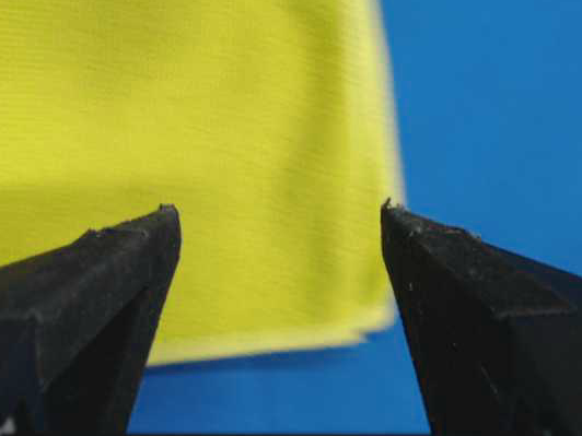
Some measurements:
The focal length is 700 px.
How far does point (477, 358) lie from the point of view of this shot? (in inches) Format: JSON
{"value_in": 4.2}
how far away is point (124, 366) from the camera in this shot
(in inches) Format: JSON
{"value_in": 5.2}
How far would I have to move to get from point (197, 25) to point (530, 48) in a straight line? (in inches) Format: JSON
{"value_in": 4.6}
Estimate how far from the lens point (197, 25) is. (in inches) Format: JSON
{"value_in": 8.7}
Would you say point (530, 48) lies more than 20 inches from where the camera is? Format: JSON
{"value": false}
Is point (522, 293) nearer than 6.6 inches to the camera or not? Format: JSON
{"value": true}
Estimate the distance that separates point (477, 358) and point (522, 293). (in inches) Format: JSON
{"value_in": 0.5}
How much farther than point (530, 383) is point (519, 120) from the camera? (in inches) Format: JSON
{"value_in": 6.2}
